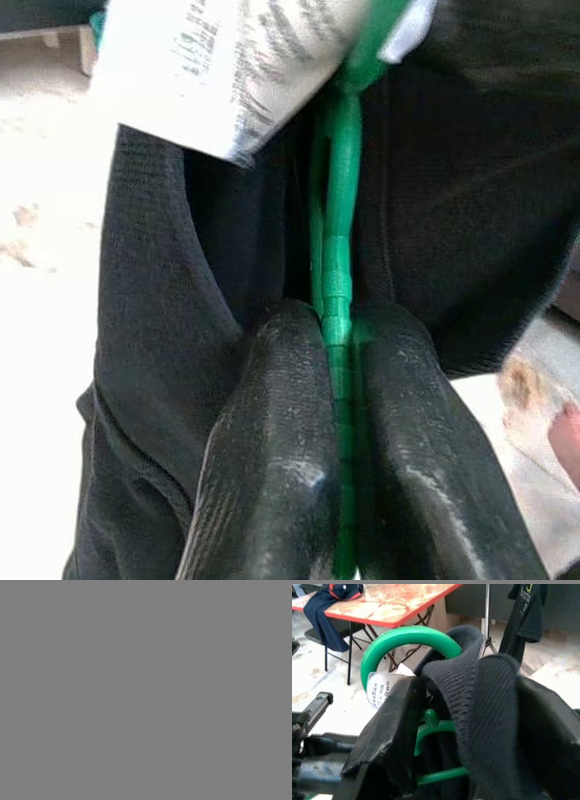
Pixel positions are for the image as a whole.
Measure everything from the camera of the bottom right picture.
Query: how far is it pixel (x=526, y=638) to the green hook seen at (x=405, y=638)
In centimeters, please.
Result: 89.4 centimeters.
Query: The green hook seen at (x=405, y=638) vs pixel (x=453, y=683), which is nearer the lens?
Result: Pixel (x=453, y=683).
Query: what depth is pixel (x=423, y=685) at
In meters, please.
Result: 0.087 meters.
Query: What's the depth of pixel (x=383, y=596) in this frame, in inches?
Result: 34.9 inches.
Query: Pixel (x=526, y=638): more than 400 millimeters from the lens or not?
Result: Yes.
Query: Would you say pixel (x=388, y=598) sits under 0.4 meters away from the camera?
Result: No.
